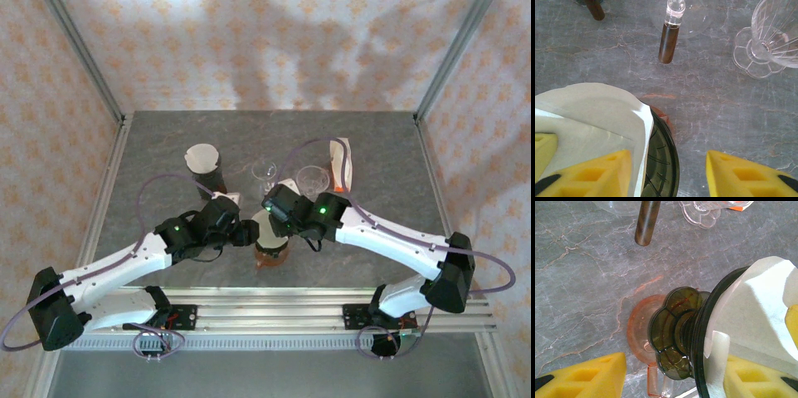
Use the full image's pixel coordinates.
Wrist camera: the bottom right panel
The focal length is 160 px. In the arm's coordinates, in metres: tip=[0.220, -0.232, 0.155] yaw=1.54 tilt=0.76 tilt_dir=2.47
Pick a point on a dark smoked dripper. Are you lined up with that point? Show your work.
Dark smoked dripper: at (675, 337)
Where the gripper would land if lowered straight down: (615, 338)
Error right in the image: about 0.037 m
Error up in the image: about 0.006 m
Image right, in the arm's axes = (cos(yaw), sin(yaw)) = (cos(1.54), sin(1.54)) = (0.031, 1.000)
Image up, in the arm's axes = (-sin(yaw), cos(yaw)) = (-1.000, 0.031)
Move = error right * image right + error up * image up = 0.037 * (0.031, 1.000) + 0.006 * (-1.000, 0.031) = (-0.005, 0.037) m
Goal = tip + move = (0.220, -0.232) + (-0.005, 0.037) = (0.215, -0.195) m
Length of the move = sqrt((-0.005)^2 + 0.037^2) = 0.037 m
Lined up (within 0.02 m)? 0.037 >= 0.02, so no
